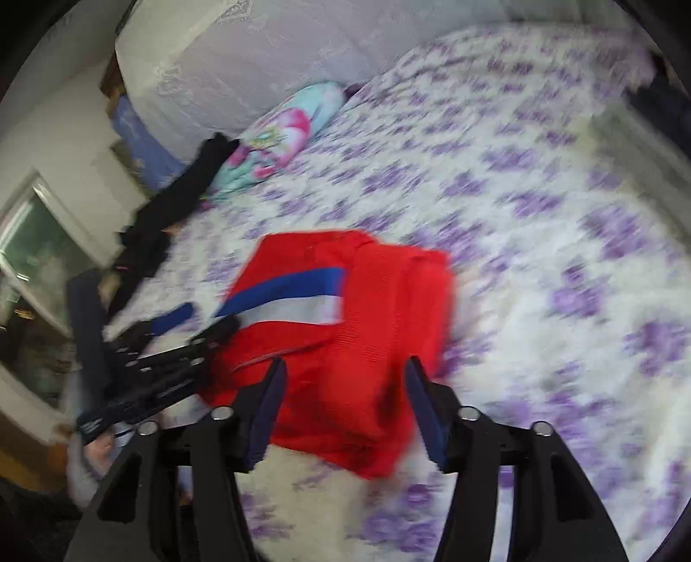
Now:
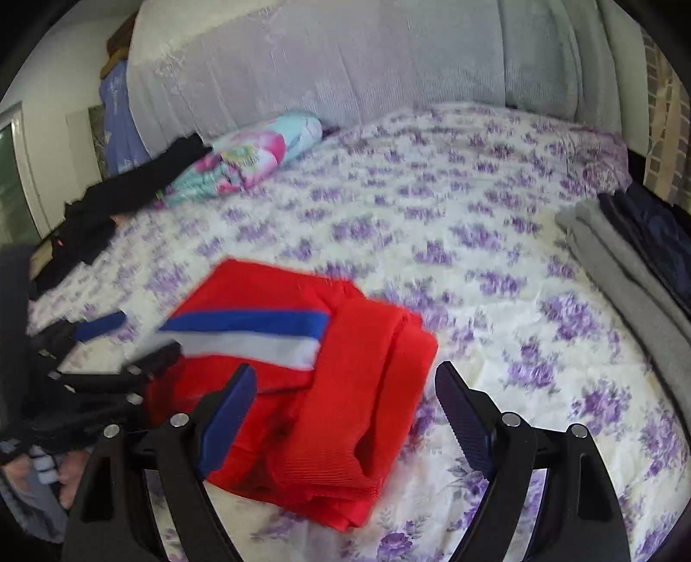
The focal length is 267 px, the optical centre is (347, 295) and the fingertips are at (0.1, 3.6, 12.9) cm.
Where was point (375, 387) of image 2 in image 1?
[388, 334]
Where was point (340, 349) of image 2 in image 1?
[354, 300]
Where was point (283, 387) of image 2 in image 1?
[311, 344]
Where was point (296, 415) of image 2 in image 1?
[322, 370]
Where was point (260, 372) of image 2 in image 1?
[293, 332]
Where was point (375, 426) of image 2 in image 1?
[393, 372]
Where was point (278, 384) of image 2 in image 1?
[307, 341]
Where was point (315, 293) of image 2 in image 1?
[329, 251]
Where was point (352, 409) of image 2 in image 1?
[366, 360]
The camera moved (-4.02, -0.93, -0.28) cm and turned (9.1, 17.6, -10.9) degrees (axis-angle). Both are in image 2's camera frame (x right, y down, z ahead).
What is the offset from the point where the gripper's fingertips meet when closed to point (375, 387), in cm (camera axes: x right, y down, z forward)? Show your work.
Match in image 1: (388, 334)
Lens distortion: small
Without the rotation = (388, 334) rotated by (-9.1, -17.6, 10.9) degrees = (293, 379)
Shift in x = 293 - 375 = -82 px
Pixels from centre = 293 - 347 = -54 px
Depth = (focal length * move right - pixels from centre * move ahead) / shift = (267 * (-4.02) - (-54) * (-0.28)) / (-82) = (-1073.34 - 15.12) / (-82) = -1088.46 / (-82) = 13.3 cm
Right of the camera ≈ 1.5 cm
Down from the camera ≈ 4.8 cm
From the fingertips = (right, down, depth) - fingertips = (1.5, 4.8, 13.3) - (0.1, 3.6, 12.9) = (1.4, 1.2, 0.4) cm
If I closed now, would that point be between the fingertips? maybe
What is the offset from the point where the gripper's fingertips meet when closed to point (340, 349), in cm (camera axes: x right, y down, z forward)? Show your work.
Match in image 1: (354, 300)
Lens distortion: small
Without the rotation = (354, 300) rotated by (-9.1, -17.6, 10.9) degrees = (264, 337)
Shift in x = 264 - 340 = -76 px
Pixels from centre = 264 - 347 = -83 px
Depth = (focal length * move right - pixels from centre * move ahead) / shift = (267 * (-4.02) - (-83) * (-0.28)) / (-76) = (-1073.34 - 23.24) / (-76) = -1096.58 / (-76) = 14.4 cm
Right of the camera = (x - centre x) * depth / focal length = (340 - 347) * 14.4 / 267 = -0.4 cm
Down from the camera = (y - centre y) * depth / focal length = (349 - 295) * 14.4 / 267 = 2.9 cm
From the fingertips = (right, down, depth) - fingertips = (-0.4, 2.9, 14.4) - (0.1, 3.6, 12.9) = (-0.5, -0.7, 1.5) cm
If I closed now, would that point be between the fingertips? no
